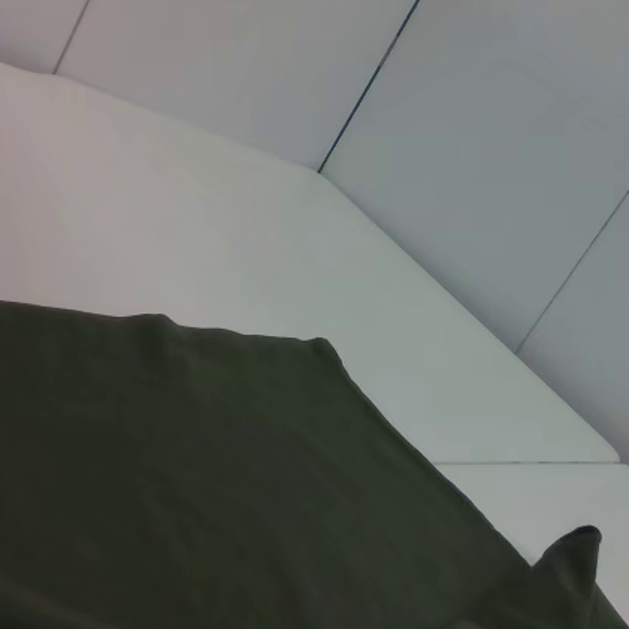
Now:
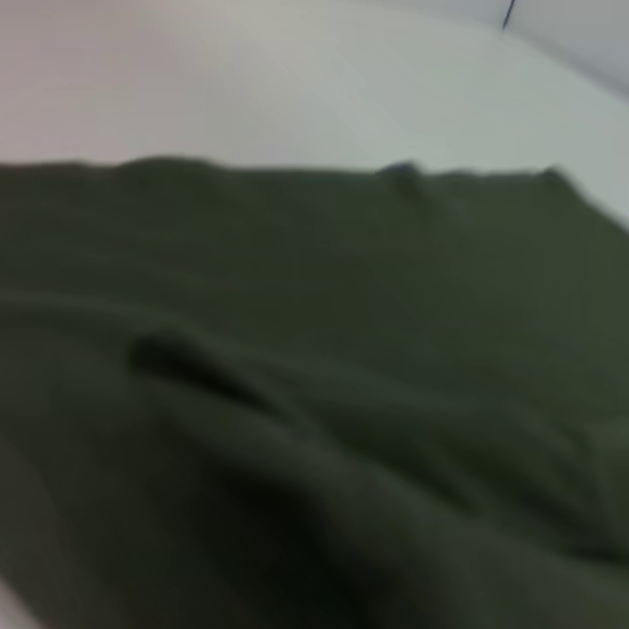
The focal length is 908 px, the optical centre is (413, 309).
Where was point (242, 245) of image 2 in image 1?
out of view
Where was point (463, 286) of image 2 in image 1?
[181, 470]
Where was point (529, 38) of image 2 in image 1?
[340, 190]
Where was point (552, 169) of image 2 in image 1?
[319, 341]
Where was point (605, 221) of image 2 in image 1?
[360, 405]
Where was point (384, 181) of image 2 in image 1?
[131, 332]
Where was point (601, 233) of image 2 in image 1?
[351, 419]
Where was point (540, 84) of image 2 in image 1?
[336, 241]
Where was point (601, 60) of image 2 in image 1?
[402, 227]
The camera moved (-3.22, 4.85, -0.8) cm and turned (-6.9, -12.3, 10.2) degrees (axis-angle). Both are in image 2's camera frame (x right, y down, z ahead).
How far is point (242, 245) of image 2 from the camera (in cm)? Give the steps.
Same point in image 1: out of view, so can't triangulate
Depth by eye ~ 46.4 cm
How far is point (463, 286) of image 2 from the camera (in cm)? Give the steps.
Same point in image 1: (181, 470)
Lens distortion: small
With the camera's turn undone = (181, 470) rotated by (6.9, 12.3, -10.2) degrees = (403, 376)
Shift in y = 376 - 286 = 90 px
Pixels from centre = 376 - 309 = 67 px
Depth = (focal length * move down - pixels from centre * move ahead) / shift = (908 * 4.85 - 67 * (-0.8)) / 90 = (4403.8 - (-53.6)) / 90 = 4457.4 / 90 = 49.5 cm
